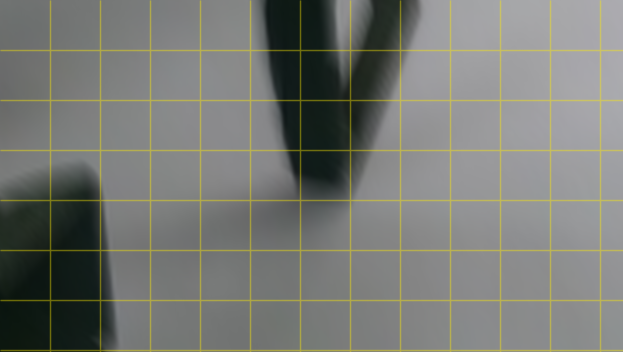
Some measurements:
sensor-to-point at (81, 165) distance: 18.7 cm
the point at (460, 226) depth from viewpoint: 16.0 cm
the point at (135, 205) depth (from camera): 17.5 cm
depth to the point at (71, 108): 20.5 cm
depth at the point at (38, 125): 20.0 cm
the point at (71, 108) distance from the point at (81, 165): 2.5 cm
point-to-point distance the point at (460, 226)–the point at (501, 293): 1.9 cm
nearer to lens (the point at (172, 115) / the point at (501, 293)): the point at (501, 293)
